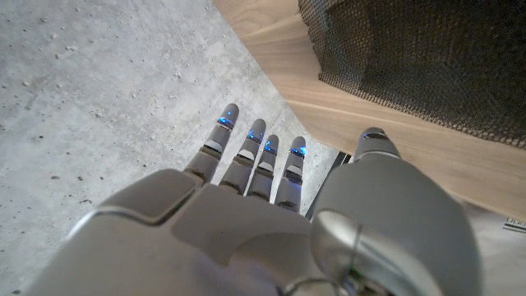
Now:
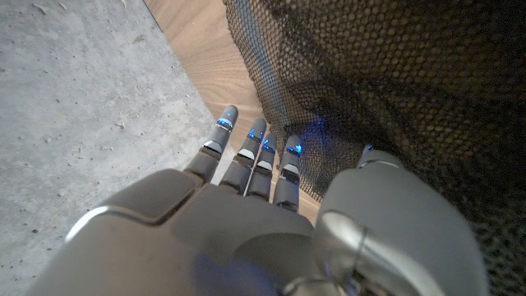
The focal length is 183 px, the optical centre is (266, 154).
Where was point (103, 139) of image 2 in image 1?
[168, 89]
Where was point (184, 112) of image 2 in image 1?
[224, 53]
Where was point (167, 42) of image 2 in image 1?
out of view
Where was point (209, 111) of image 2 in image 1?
[246, 48]
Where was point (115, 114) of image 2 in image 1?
[171, 66]
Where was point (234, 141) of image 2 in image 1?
[274, 74]
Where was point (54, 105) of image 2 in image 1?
[130, 65]
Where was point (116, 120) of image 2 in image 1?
[173, 71]
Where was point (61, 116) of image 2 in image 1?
[136, 74]
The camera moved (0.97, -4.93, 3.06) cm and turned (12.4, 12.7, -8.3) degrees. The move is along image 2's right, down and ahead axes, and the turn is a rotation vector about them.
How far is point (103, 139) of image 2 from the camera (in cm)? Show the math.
In image 1: (168, 89)
Lens distortion: small, but non-square pixels can throw off triangulation
Estimated depth ≈ 28.1 cm
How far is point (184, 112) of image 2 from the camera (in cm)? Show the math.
In image 1: (224, 53)
Lens distortion: small, but non-square pixels can throw off triangulation
Estimated depth ≈ 34.5 cm
